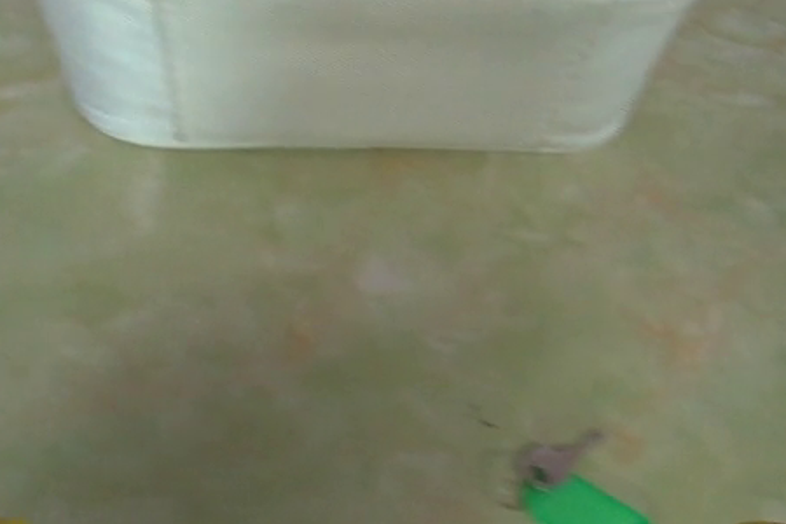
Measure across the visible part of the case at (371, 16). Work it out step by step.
Physical span ~ 23.4 cm
Opposite edges: (44, 16), (683, 16)
Span in the image = 683 - 44 = 639 px
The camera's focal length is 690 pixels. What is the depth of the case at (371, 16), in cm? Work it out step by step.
Distance from the camera = focal length * physical span / span in the image = 690 * 23.4 / 639 = 25.3 cm
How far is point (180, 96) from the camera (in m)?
0.260
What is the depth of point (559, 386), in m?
0.251
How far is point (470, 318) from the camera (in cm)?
26.1
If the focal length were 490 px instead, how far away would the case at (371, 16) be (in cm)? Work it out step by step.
Distance from the camera = focal length * physical span / span in the image = 490 * 23.4 / 639 = 17.9 cm
